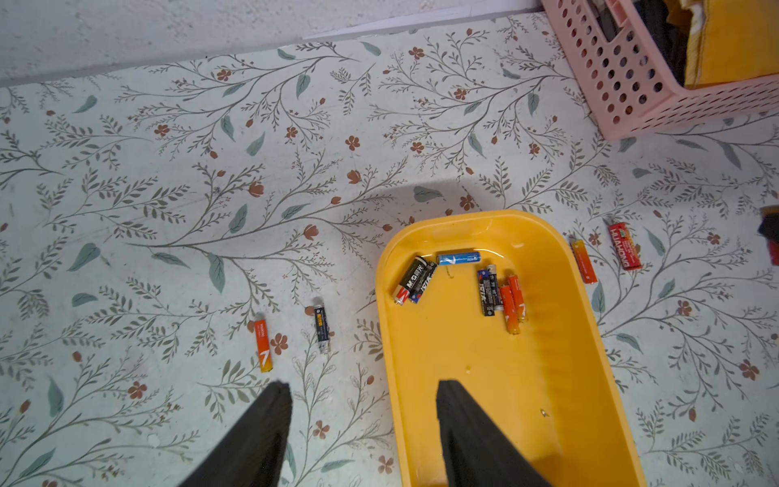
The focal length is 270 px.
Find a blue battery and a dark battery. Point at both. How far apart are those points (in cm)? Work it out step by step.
Blue battery: pixel (447, 259), depth ≈ 27.0 cm
Dark battery: pixel (323, 330), depth ≈ 25.1 cm
Gap across the image ≈ 13.4 cm
Depth gap = 27.0 - 25.1 = 1.9 cm
Distance = √(gap across the image² + depth gap²) = √(13.4² + 1.9²) = 13.5 cm
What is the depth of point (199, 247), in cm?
27.3
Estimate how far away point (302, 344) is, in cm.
25.6
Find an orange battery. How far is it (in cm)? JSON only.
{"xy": [261, 328], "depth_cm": 24.9}
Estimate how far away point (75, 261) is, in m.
0.263
